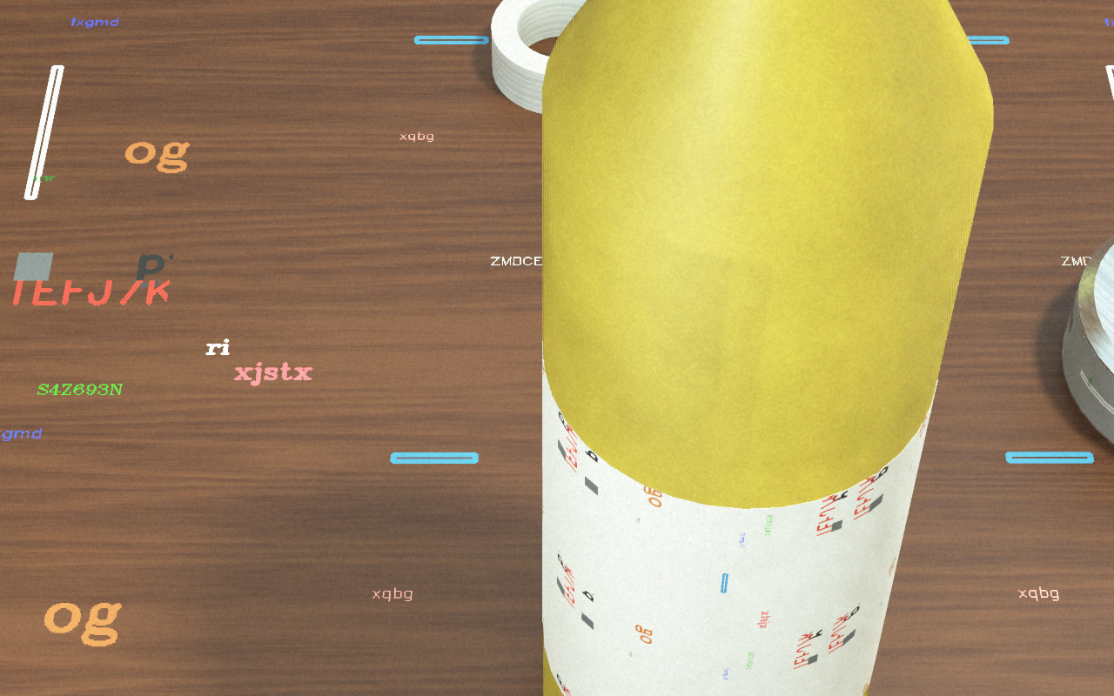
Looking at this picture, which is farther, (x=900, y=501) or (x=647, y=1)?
(x=900, y=501)

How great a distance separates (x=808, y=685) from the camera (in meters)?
0.517

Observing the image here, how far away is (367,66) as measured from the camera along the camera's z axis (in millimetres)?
765

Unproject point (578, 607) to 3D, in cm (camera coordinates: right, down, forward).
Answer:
(0.5, 6.2, 51.5)

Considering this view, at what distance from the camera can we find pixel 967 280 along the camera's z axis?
70.2 cm

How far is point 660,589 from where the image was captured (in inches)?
19.04

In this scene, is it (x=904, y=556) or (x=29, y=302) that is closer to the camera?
(x=904, y=556)

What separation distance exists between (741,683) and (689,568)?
0.159 ft

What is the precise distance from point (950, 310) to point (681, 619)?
9.9 cm

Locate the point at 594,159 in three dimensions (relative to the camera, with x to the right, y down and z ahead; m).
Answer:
(0.007, -0.035, 0.403)

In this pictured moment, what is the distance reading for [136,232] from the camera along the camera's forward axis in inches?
28.09

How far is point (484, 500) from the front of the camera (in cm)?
64.5

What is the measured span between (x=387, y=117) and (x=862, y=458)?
338mm

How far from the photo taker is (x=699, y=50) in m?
0.383

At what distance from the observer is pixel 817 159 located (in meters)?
0.387

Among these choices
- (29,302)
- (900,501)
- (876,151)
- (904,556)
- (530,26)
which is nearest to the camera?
(876,151)

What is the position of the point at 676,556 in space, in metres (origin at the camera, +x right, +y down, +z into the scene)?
(0.026, 0.045, 0.471)

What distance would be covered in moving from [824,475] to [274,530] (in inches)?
9.30

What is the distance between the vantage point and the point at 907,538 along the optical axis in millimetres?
637

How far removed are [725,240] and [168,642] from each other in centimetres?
28.0

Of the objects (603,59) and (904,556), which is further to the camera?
(904,556)

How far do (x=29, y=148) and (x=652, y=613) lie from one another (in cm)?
34.3

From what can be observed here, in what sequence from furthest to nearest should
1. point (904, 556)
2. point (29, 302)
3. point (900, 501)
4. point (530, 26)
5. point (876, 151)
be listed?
point (530, 26) > point (29, 302) > point (904, 556) > point (900, 501) > point (876, 151)
